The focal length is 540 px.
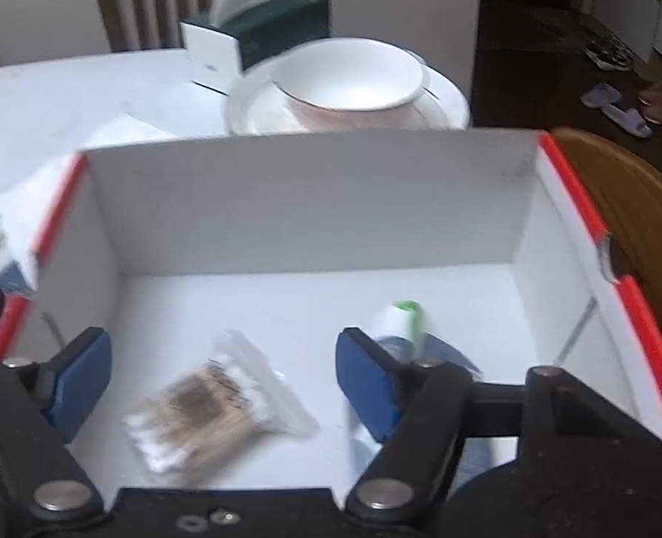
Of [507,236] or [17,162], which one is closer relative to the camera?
[507,236]

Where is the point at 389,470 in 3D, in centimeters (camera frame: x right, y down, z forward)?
(0.8, 2.6, 6.7)

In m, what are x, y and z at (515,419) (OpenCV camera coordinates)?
(0.034, 0.027, 0.092)

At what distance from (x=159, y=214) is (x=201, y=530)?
0.292 m

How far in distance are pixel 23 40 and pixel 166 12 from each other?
41.5 cm

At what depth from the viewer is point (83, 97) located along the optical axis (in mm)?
548

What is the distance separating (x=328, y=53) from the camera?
419mm

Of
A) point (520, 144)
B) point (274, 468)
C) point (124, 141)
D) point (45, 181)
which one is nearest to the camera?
point (274, 468)

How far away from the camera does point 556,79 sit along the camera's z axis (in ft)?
6.976

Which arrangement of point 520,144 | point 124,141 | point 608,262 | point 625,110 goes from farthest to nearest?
point 625,110 > point 124,141 > point 520,144 > point 608,262

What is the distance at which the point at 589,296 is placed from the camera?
0.834ft

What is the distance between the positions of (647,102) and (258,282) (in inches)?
88.71

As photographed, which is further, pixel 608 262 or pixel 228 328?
pixel 228 328

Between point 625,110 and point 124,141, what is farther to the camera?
point 625,110

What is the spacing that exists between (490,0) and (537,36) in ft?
1.287

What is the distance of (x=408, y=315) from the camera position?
0.270 m

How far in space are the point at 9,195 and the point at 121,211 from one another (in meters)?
0.189

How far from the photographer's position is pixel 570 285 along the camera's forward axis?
277 millimetres

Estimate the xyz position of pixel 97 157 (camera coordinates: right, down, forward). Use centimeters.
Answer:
(-13.4, -6.4, 29.0)

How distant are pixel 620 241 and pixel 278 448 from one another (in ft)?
1.144

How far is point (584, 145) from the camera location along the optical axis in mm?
456

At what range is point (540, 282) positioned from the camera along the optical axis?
1.046 ft

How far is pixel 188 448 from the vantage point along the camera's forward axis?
253mm
